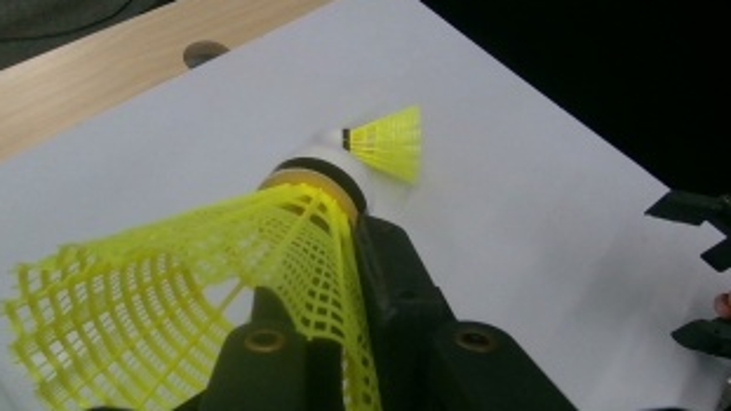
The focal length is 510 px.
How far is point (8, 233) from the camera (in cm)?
34.8
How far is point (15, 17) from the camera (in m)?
1.367
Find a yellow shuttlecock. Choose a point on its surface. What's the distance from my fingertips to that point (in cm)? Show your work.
Where the fingertips would meet: at (335, 261), depth ≈ 11.4 cm
Yellow shuttlecock: at (384, 142), depth ≈ 41.1 cm
Forward = object depth - fingertip depth = 41.1 - 11.4 = 29.7 cm
Right of the fingertips ≈ 6.4 cm
Down from the fingertips ≈ -7.7 cm
Straight-line distance = sqrt(forward^2 + right^2 + down^2) = sqrt(29.7^2 + 6.4^2 + (-7.7)^2) = 31.3 cm
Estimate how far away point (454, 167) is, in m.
0.463
